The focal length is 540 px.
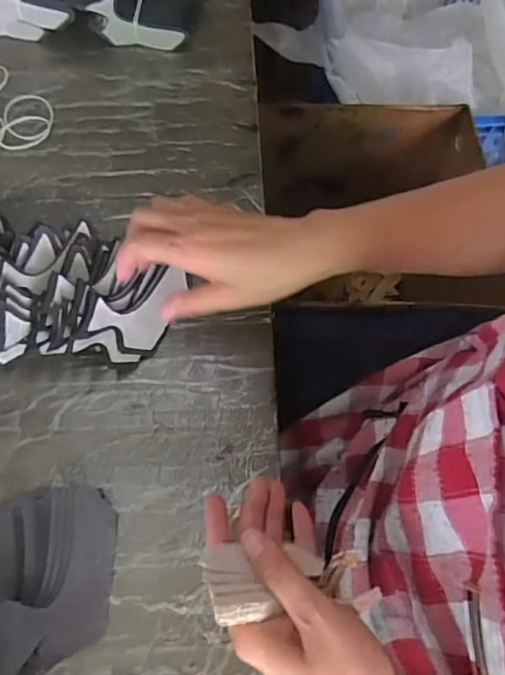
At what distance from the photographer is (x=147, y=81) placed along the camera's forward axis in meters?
0.568

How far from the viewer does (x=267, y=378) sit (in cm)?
43.3

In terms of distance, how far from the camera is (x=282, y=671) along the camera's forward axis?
28.2 centimetres

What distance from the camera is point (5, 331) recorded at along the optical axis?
0.402m

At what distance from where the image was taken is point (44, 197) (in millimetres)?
508

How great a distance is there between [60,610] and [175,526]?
3.51 inches

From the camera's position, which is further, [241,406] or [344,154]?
[344,154]

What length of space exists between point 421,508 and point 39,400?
29.2 cm

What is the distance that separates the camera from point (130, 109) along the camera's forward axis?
553 mm

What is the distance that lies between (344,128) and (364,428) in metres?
0.450

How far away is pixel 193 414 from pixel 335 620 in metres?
0.183

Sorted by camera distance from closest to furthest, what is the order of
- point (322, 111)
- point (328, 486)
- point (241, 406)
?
point (241, 406) < point (328, 486) < point (322, 111)

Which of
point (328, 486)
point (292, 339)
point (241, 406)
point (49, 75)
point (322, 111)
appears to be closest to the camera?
point (241, 406)

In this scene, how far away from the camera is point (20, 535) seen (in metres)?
0.379

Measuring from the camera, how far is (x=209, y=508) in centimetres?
34.4

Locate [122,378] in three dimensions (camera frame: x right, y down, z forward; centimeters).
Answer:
(-10.6, 3.2, 43.6)

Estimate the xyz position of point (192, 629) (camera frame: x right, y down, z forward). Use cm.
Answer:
(-4.0, 19.0, 36.4)

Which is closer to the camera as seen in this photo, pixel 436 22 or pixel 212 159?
pixel 212 159

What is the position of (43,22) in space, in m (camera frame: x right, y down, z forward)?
(-0.225, -0.339, 0.556)

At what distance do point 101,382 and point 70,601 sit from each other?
15.6cm

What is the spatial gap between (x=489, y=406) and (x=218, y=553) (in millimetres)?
167

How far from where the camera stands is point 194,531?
38.9 cm
